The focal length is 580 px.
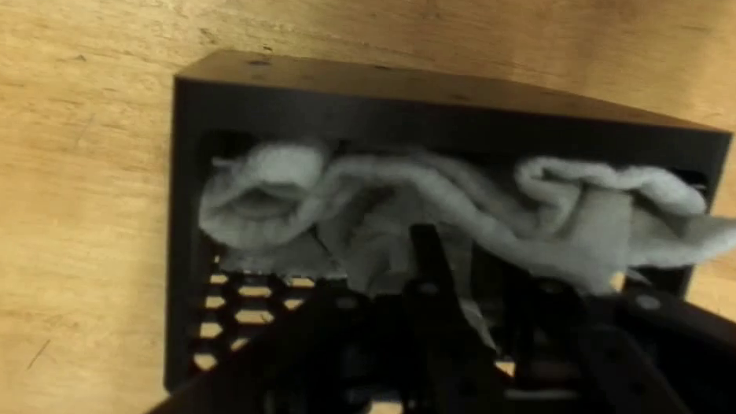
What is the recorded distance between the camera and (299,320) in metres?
0.114

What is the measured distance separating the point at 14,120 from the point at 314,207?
163mm

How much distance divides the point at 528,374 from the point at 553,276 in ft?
0.072

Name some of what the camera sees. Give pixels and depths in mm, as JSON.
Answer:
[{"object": "grey-white towel", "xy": [435, 194], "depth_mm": 139}]

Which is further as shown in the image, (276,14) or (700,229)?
(276,14)

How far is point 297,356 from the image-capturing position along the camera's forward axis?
0.103 meters

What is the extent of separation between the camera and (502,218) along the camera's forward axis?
0.457 feet

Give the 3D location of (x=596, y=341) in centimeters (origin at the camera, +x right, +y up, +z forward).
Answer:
(4.0, -2.3, 10.2)

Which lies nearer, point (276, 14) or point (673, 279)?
point (673, 279)

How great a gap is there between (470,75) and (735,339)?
17.8cm

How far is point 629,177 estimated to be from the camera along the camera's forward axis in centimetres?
13.9

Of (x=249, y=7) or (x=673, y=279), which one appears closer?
(x=673, y=279)

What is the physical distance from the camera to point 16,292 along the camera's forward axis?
10.24 inches

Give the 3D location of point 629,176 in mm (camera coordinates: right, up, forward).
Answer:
(62, 7, 139)

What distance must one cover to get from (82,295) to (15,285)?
29 mm

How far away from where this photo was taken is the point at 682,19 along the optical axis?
10.74 inches

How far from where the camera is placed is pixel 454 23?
0.840 ft

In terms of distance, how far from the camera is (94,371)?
27.8 cm
